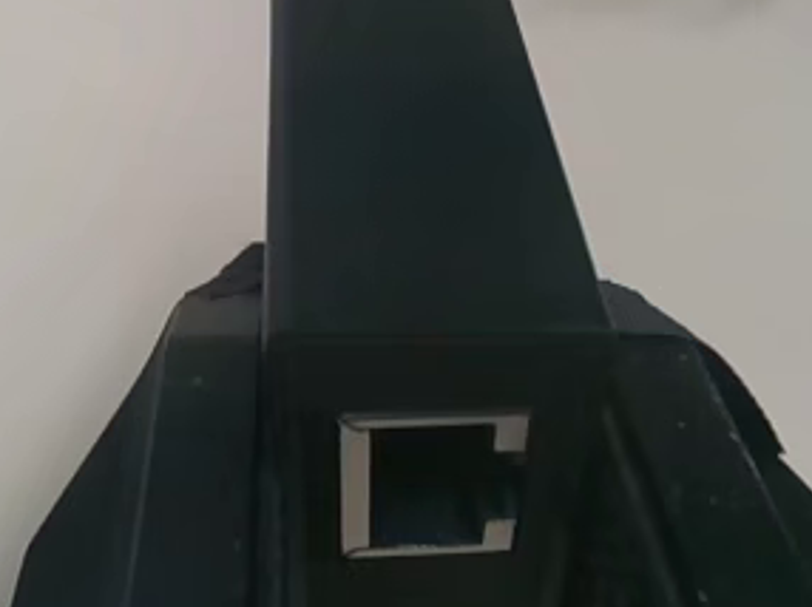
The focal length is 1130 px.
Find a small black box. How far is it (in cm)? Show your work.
Location: (430, 290)
Opposite edges: (265, 372), (600, 372)
Apparent span = 600 − 265 = 335 px
Physical span ≈ 2.0 cm
Distance = focal length × physical span ÷ apparent span = 1130 × 2.0 ÷ 335 = 6.7 cm
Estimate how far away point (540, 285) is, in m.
0.070
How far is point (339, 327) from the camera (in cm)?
6.6
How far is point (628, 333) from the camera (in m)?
0.077
